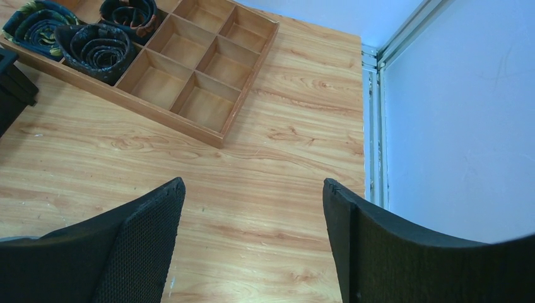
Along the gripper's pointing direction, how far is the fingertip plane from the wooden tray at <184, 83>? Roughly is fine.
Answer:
28 cm
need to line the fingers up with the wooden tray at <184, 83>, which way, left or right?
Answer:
left
